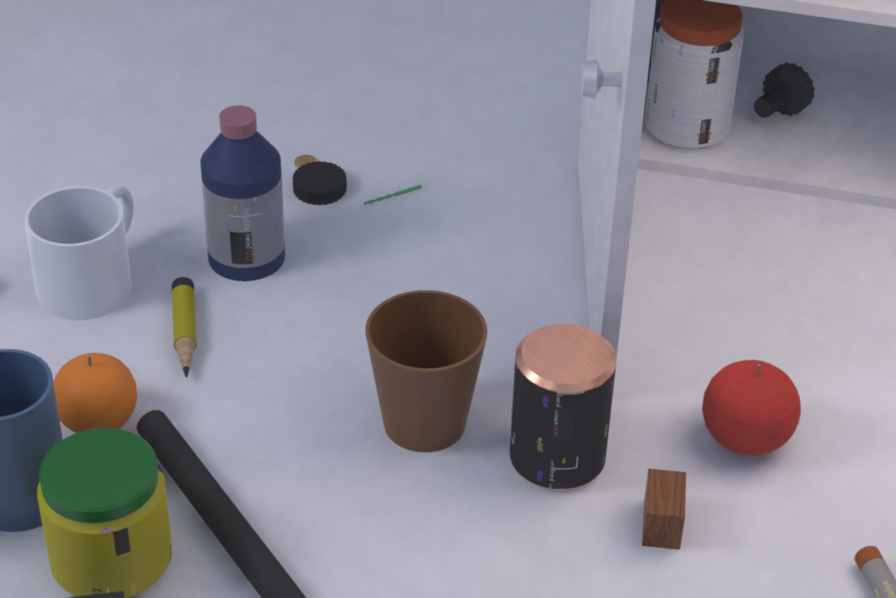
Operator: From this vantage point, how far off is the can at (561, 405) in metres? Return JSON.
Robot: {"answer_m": 1.33}
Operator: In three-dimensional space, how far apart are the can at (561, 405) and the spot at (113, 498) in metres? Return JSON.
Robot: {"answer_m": 0.33}
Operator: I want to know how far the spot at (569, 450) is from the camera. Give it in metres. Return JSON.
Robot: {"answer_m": 1.36}
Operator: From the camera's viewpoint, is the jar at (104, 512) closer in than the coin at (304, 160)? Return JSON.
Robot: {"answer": true}
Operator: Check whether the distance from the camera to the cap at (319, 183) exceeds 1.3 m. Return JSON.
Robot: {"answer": true}
